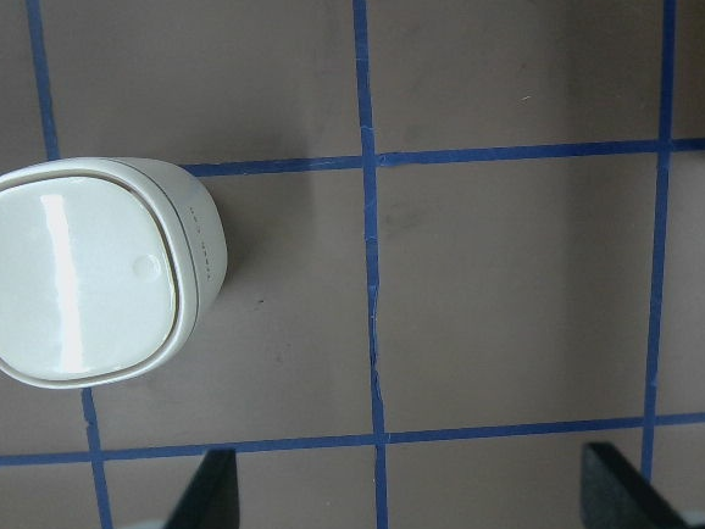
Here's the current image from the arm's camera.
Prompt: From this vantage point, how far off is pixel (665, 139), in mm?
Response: Somewhere near 440 millimetres.

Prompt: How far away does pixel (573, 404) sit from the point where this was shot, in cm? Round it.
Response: I'd say 49 centimetres.

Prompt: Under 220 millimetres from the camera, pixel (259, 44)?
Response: nope

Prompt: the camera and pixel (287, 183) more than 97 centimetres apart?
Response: nope

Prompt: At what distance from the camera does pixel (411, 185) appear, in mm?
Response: Approximately 447 millimetres.

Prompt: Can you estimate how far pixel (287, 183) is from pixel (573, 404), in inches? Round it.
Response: Estimated: 12 inches.

